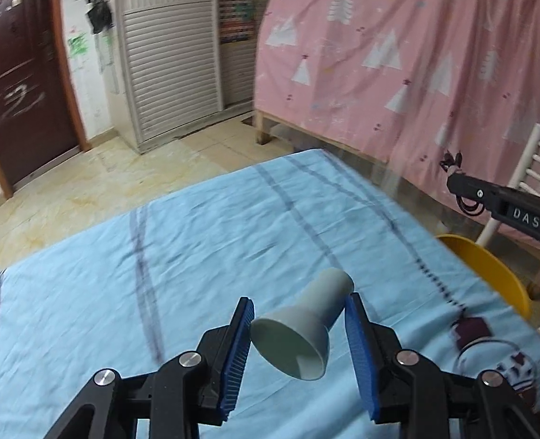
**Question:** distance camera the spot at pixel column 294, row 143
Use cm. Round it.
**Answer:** 179 centimeters

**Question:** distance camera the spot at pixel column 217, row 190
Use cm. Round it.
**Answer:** 33 centimeters

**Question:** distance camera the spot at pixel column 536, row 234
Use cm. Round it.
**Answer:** 12 centimeters

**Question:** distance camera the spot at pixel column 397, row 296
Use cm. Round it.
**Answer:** 22 centimeters

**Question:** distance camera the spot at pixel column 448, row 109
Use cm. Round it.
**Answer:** 100 centimeters

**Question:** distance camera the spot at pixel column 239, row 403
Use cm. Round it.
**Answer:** 16 centimeters

